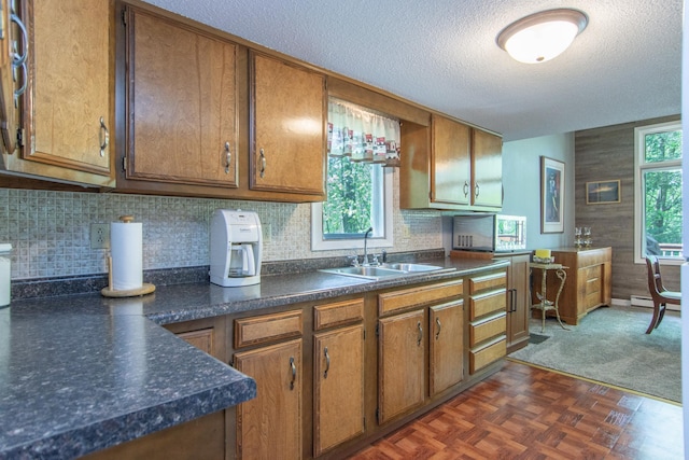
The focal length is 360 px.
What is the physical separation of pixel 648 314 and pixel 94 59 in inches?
259

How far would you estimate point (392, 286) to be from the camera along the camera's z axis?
207 centimetres

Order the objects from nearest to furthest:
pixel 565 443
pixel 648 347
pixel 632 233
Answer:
pixel 565 443 < pixel 648 347 < pixel 632 233

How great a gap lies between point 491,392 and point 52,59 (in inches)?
121

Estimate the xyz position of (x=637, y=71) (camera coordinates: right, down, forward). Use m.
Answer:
(1.76, -0.95, 2.16)

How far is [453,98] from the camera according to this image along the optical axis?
261 centimetres

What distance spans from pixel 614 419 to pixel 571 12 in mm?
2387

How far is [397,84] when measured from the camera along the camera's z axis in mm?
2361

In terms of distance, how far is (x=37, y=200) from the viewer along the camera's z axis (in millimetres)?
1513

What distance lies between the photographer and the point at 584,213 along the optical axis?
6059 millimetres

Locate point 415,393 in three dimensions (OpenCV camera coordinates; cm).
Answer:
(44, 101, 223)

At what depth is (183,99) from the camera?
1.60 meters

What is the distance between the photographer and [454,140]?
3.06 m

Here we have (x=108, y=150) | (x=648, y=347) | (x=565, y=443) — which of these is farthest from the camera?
(x=648, y=347)

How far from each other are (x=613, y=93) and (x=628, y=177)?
3.98m

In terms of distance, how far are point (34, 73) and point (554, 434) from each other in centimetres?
290

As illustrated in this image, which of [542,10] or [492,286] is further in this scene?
[492,286]

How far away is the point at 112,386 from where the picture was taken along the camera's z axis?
25.7 inches

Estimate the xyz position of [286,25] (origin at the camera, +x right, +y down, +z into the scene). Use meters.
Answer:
(-0.27, -0.94, 1.66)

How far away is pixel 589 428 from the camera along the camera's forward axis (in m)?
2.20

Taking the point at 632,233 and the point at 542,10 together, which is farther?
the point at 632,233

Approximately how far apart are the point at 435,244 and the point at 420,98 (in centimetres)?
141

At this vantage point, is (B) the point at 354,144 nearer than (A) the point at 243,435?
No
